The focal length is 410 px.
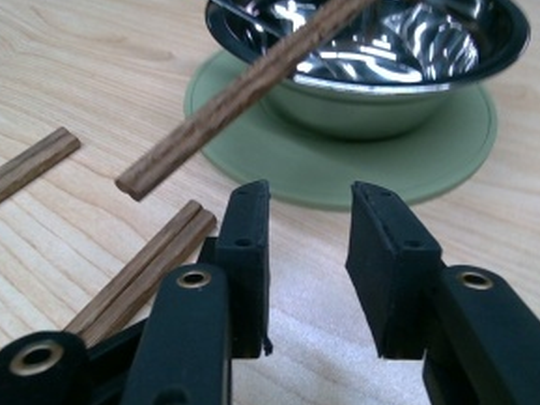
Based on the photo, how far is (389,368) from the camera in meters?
0.12

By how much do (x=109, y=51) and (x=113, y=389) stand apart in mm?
246

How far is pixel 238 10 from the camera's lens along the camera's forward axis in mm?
180

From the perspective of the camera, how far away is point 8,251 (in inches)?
6.20

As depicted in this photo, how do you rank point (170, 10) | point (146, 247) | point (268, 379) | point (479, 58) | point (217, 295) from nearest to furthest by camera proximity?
point (217, 295) < point (268, 379) < point (146, 247) < point (479, 58) < point (170, 10)

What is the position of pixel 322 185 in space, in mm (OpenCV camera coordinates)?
(22, -7, 172)

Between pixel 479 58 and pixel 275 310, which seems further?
pixel 479 58

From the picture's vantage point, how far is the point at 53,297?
144 mm

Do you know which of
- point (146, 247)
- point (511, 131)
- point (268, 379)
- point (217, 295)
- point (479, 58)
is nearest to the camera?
point (217, 295)

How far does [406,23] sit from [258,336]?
0.650ft

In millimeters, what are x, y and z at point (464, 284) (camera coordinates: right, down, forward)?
(31, 13, 65)

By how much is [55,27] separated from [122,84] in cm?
9.8

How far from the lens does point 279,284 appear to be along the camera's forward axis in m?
0.14

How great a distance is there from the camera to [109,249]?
157 mm

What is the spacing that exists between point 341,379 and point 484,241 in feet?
0.26

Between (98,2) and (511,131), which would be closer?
(511,131)

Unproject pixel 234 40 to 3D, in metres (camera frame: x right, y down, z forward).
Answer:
(-0.014, -0.064, 0.159)

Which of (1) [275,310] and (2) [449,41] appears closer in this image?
(1) [275,310]

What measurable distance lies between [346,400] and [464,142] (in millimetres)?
129

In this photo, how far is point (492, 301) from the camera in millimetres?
61

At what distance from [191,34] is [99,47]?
5.9 centimetres

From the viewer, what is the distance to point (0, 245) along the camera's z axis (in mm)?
159

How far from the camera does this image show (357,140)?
18.5cm
